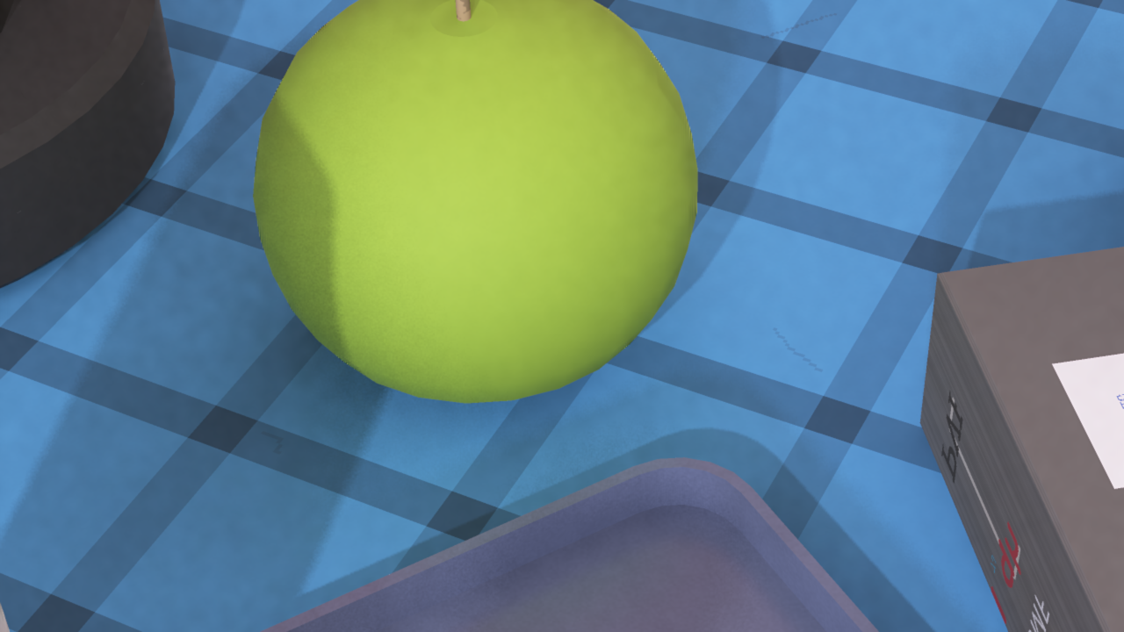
Query: What depth does the camera see the point at (795, 386) at?
Result: 16.1 inches
Query: Give the depth of the point at (1121, 524) relative to the camera.
Result: 13.0 inches
Query: How far apart, point to point, are the point at (597, 167) and the point at (959, 294)?
Result: 2.6 inches
Query: The point at (852, 489) is less than 7.3 inches from camera, true? True or false?
Result: False
Query: Give the depth of the point at (959, 294) relative to the camera.
Result: 14.5 inches
